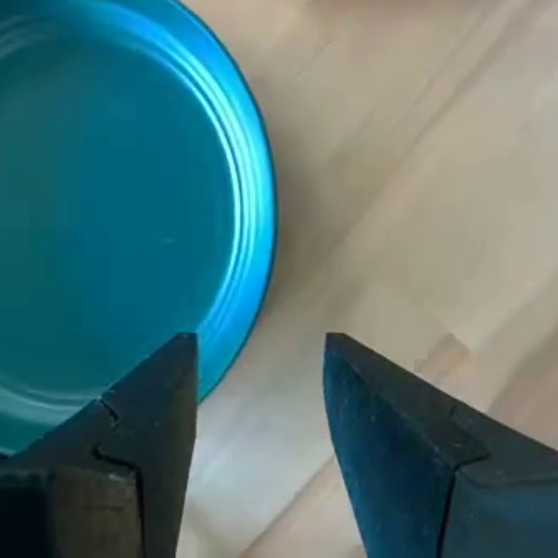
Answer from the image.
Operator: Still short of the blue-grey plate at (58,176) after the jaws advance 69 mm straight ahead? Write 1 for yes and 0 for no.
Robot: 1
Operator: Is the blue-grey plate to the gripper's left or to its right? Answer in a sentence.
Robot: That's left.
Operator: Teleop check: in the wrist view, should I jog up or down to line up with the blue-grey plate, and how far? Answer in a sentence.
Robot: Moving 11 mm up aligns it.
